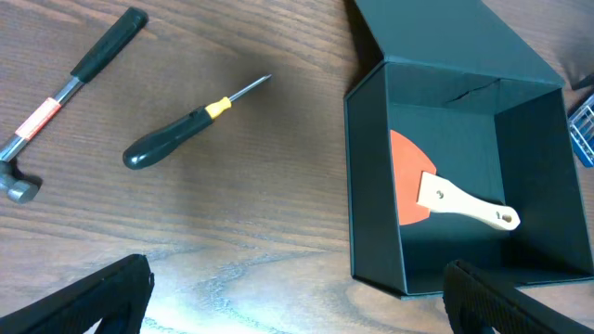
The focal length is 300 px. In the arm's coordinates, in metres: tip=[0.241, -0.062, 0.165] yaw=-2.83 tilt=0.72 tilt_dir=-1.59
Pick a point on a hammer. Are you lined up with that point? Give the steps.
Hammer: at (21, 190)
Spot straight below the gripper: (239, 248)
Error right in the image: about -0.161 m
Error up in the image: about 0.041 m
Image right, in the arm's axes = (cos(yaw), sin(yaw)) = (cos(-2.83), sin(-2.83)) = (-0.952, -0.307)
Image up, in the arm's axes = (-sin(yaw), cos(yaw)) = (0.307, -0.952)
Move = error right * image right + error up * image up = -0.161 * (-0.952, -0.307) + 0.041 * (0.307, -0.952) = (0.166, 0.010) m
Target = tip + move = (0.241, -0.062) + (0.166, 0.010) = (0.407, -0.052) m
Length of the move = sqrt(0.166^2 + 0.010^2) = 0.166 m
Lined up (within 0.02 m)? 0.166 >= 0.02, so no
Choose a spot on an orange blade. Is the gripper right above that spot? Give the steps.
Orange blade: at (411, 162)
Spot straight below the gripper: (239, 248)
Error right in the image: about 0.166 m
Error up in the image: about 0.086 m
Image right, in the arm's axes = (cos(yaw), sin(yaw)) = (cos(-2.83), sin(-2.83)) = (-0.952, -0.307)
Image up, in the arm's axes = (-sin(yaw), cos(yaw)) = (0.307, -0.952)
Move = error right * image right + error up * image up = 0.166 * (-0.952, -0.307) + 0.086 * (0.307, -0.952) = (-0.132, -0.133) m
Target = tip + move = (0.241, -0.062) + (-0.132, -0.133) = (0.109, -0.195) m
Length of the move = sqrt((-0.132)^2 + (-0.133)^2) = 0.187 m
Lined up (within 0.02 m)? 0.187 >= 0.02, so no
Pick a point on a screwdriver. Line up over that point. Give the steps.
Screwdriver: at (149, 149)
Spot straight below the gripper: (239, 248)
Error right in the image: about -0.078 m
Error up in the image: about 0.078 m
Image right, in the arm's axes = (cos(yaw), sin(yaw)) = (cos(-2.83), sin(-2.83)) = (-0.952, -0.307)
Image up, in the arm's axes = (-sin(yaw), cos(yaw)) = (0.307, -0.952)
Move = error right * image right + error up * image up = -0.078 * (-0.952, -0.307) + 0.078 * (0.307, -0.952) = (0.098, -0.050) m
Target = tip + move = (0.241, -0.062) + (0.098, -0.050) = (0.339, -0.112) m
Length of the move = sqrt(0.098^2 + (-0.050)^2) = 0.110 m
Lined up to begin with (within 0.02 m)? 0.110 >= 0.02, so no
